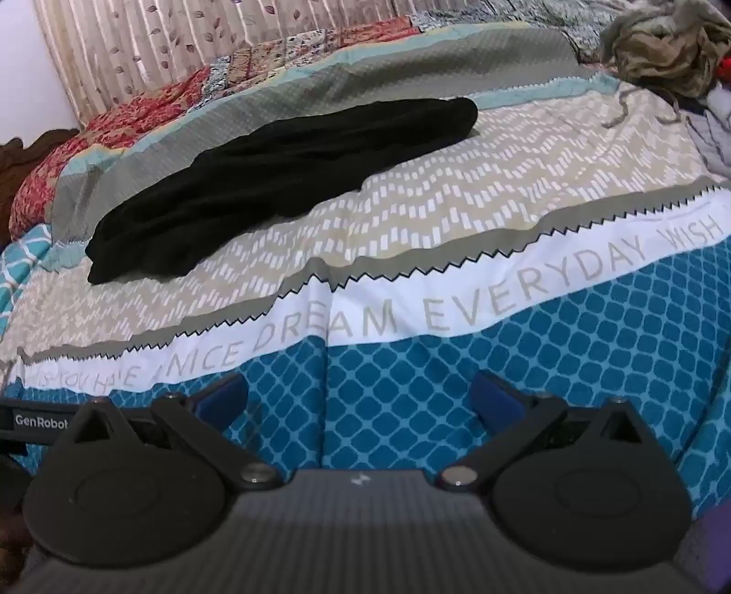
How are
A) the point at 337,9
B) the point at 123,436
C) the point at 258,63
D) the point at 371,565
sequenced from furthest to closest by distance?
the point at 337,9 > the point at 258,63 > the point at 123,436 > the point at 371,565

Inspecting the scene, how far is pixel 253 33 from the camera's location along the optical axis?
2.604 ft

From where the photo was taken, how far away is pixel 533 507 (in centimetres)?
4.4

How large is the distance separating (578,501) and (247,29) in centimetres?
123.1

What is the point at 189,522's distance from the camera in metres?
0.040

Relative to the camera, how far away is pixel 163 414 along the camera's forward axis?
0.073 metres

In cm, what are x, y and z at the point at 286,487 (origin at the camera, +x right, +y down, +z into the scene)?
(-1.4, 3.4, 5.3)

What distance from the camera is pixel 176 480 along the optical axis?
0.161 ft

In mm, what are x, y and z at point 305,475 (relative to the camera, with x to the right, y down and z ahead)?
(-11, 33, 57)

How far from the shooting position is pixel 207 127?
1.517 ft

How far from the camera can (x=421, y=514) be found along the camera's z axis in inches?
1.84

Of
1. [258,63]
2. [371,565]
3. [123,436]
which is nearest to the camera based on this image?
[371,565]

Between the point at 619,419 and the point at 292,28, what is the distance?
1136mm

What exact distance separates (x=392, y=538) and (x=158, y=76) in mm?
1337

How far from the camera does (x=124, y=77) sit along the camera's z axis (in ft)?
3.251

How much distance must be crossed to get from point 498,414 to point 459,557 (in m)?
0.067

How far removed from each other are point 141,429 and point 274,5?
4.030ft

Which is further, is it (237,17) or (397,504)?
(237,17)

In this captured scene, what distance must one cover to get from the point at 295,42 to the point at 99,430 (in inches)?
28.21

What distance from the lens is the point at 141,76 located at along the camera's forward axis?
859 millimetres

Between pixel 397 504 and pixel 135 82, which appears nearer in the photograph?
pixel 397 504

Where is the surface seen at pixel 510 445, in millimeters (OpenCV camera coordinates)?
(32, 32, 65)

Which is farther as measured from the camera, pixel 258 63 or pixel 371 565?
pixel 258 63
